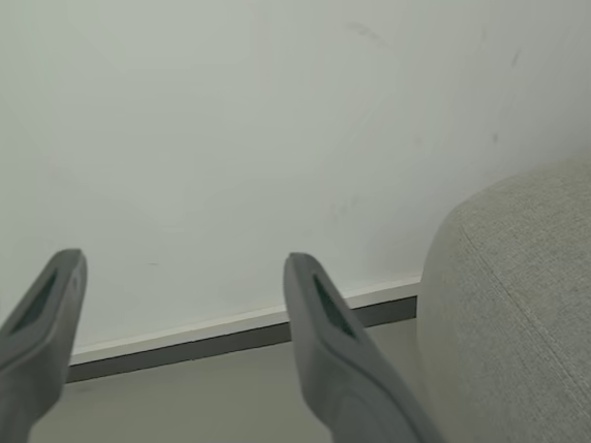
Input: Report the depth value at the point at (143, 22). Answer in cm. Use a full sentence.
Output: The point at (143, 22) has a depth from the camera of 56.0 centimeters.
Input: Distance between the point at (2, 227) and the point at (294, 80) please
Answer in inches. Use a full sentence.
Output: In the real scene, the point at (2, 227) and the point at (294, 80) are separated by 18.0 inches, point to point.
